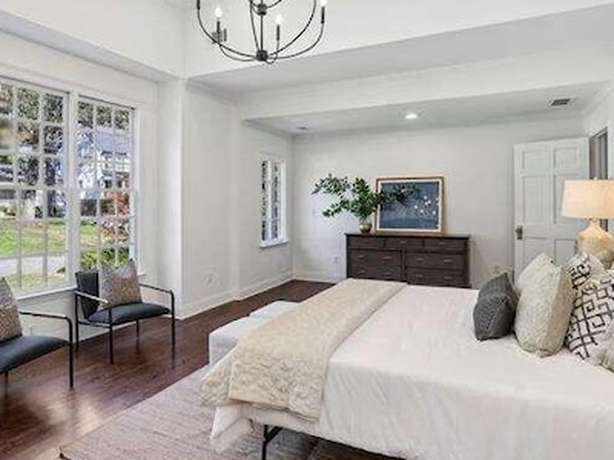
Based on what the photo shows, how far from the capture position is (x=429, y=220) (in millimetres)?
6260

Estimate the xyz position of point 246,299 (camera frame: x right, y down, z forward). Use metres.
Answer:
(-0.81, 0.89, 5.72)

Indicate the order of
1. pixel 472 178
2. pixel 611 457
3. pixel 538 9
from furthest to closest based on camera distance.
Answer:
pixel 472 178 → pixel 538 9 → pixel 611 457

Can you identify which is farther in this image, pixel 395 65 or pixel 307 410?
pixel 395 65

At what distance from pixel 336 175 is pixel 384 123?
1.15 metres

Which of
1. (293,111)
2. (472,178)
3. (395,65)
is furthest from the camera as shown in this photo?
(472,178)

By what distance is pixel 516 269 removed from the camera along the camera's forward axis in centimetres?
575

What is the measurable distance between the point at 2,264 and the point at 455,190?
5332 millimetres

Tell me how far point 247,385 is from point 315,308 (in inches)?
31.7

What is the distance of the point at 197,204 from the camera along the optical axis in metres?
4.87

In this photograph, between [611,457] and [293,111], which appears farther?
[293,111]

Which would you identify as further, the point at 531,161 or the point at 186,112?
the point at 531,161

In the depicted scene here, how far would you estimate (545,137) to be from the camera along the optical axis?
18.7 ft

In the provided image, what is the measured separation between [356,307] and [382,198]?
3750mm

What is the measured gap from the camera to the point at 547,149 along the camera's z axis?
529 cm

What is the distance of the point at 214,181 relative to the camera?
5158 millimetres

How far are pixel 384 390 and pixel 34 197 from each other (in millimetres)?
3172

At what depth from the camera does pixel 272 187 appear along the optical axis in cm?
665

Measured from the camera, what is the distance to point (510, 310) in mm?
2306

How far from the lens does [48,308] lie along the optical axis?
360 centimetres

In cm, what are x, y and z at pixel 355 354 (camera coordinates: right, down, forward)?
(20, 55, 202)

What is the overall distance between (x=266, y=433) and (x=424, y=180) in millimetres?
4771

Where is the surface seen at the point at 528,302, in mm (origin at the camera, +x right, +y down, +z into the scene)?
(1023, 332, 2217)
